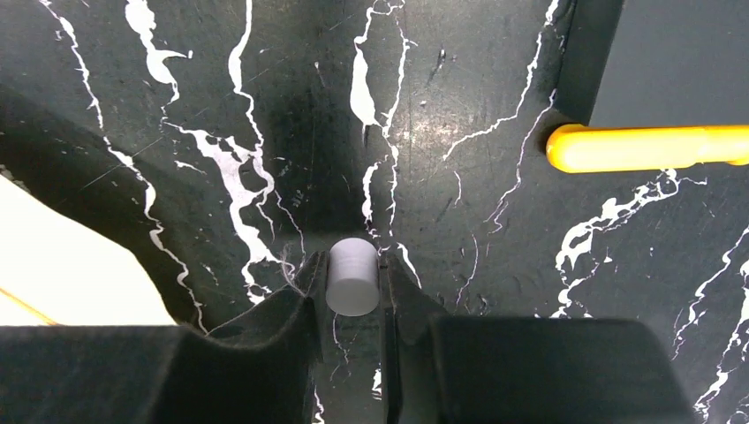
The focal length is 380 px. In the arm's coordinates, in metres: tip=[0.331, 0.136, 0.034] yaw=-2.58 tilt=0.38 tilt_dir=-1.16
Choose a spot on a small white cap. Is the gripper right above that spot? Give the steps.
Small white cap: at (351, 296)
Spot straight below the gripper: (355, 261)
Offset right in the picture ≈ -0.002 m
Offset up in the picture ≈ 0.000 m
Picture right, in the arm's axes = (cos(yaw), sin(yaw)) = (cos(-2.58), sin(-2.58)) = (-0.846, -0.533)
Picture up, in the arm's axes = (-sin(yaw), cos(yaw)) = (0.533, -0.846)
Move = offset right × picture right + offset up × picture up = -0.002 × (-0.846, -0.533) + 0.000 × (0.533, -0.846) = (0.002, 0.001) m
Target = tip + move = (0.331, 0.136) + (0.002, 0.001) = (0.333, 0.137) m
Distance to move = √(0.002² + 0.001²) = 0.002 m
Lined up (within 0.02 m)? 0.002 < 0.02, so yes
